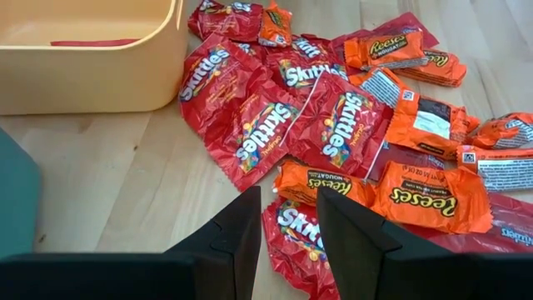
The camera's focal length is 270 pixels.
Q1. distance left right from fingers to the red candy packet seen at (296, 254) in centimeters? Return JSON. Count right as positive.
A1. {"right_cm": 0.7}

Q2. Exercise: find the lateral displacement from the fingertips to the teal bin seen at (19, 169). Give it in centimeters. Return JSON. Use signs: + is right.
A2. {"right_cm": -16.9}

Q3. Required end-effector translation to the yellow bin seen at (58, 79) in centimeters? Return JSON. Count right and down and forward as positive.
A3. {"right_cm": -15.2, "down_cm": -4.1, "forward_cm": 8.9}

